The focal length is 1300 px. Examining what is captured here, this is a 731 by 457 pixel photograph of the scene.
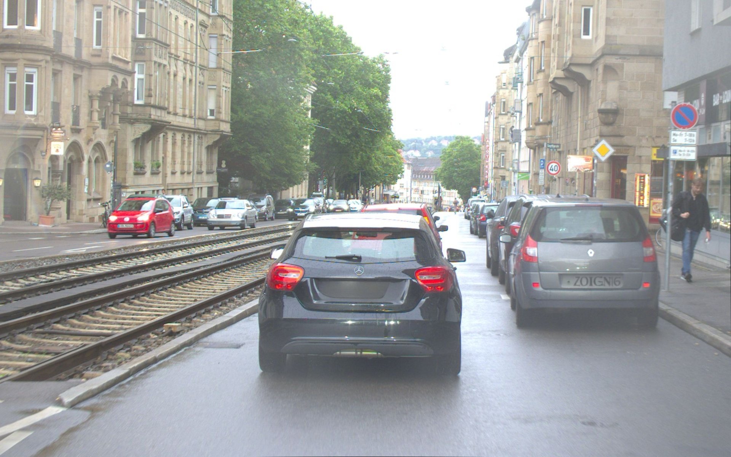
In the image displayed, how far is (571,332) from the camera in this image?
15.7 meters

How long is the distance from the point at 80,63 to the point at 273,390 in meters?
49.1

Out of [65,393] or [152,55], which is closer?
[65,393]

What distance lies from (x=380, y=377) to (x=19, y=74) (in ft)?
149

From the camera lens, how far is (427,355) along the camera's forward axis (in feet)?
34.7

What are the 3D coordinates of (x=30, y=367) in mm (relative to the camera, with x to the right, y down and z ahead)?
(-3300, 1415, 12947)

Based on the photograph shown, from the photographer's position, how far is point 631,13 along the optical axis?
51.0 meters

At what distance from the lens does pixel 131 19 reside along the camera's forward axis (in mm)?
63236

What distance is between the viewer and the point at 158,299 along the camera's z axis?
20.7m

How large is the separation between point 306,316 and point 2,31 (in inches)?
1793

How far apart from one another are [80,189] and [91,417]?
153 ft

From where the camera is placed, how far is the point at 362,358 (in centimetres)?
1072

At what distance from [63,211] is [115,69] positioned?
8181mm

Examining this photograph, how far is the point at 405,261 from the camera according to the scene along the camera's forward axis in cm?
1077

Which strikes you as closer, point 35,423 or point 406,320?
point 35,423

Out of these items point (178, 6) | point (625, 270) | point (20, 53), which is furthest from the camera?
point (178, 6)

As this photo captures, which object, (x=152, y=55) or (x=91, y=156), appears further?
(x=152, y=55)

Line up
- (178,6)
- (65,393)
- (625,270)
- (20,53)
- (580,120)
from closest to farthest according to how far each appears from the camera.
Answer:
(65,393)
(625,270)
(20,53)
(580,120)
(178,6)

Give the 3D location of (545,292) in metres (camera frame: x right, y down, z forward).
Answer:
(2.16, 0.81, 15.40)

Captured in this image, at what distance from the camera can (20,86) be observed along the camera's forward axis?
5315cm

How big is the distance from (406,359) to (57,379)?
131 inches

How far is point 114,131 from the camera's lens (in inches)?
2509

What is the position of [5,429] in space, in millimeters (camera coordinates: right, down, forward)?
(-2355, 1346, 8595)
